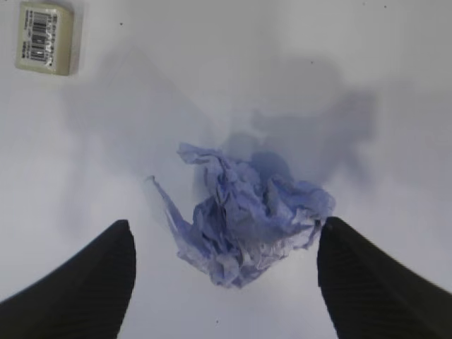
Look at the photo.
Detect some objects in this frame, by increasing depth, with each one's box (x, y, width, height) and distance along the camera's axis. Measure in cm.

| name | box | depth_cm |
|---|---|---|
| crumpled purple tissue paper | [152, 143, 183, 144] | 12.7 |
| beige eraser | [16, 2, 57, 74] | 16.7 |

